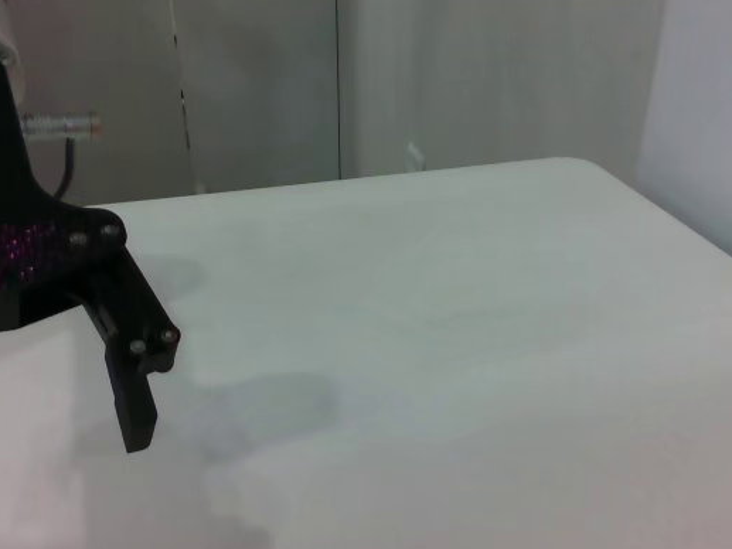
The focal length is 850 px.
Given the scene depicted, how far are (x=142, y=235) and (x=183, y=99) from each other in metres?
0.96

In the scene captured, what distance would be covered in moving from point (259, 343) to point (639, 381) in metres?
0.22

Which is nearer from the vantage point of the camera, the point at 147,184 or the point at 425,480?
the point at 425,480

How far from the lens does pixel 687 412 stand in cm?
46.3

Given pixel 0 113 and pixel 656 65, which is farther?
pixel 656 65

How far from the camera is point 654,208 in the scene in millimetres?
685

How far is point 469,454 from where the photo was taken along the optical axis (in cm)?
43.2

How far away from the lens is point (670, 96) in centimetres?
70.1

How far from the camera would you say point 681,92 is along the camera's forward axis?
686mm

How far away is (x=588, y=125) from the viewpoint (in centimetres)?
82.4

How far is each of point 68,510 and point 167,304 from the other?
177mm

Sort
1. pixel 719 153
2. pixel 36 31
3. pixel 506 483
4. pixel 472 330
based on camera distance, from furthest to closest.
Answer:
pixel 36 31 → pixel 719 153 → pixel 472 330 → pixel 506 483

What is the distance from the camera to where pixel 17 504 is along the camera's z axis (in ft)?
1.32

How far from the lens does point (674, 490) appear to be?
41.3cm

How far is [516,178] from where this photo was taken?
2.409 feet

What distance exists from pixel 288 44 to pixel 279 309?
1114mm

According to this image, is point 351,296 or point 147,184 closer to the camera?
point 351,296

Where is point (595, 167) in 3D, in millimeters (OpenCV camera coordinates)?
(202, -94, 758)

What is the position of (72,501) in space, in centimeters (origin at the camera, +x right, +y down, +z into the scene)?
(-13.8, 10.7, 40.5)

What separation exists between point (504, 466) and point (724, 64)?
37.8 centimetres

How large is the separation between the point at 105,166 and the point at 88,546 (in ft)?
4.12

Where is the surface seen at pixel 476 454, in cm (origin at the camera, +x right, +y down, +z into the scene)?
(5.6, 9.1, 43.2)

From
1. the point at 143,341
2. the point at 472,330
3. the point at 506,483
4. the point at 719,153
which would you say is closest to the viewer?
the point at 143,341
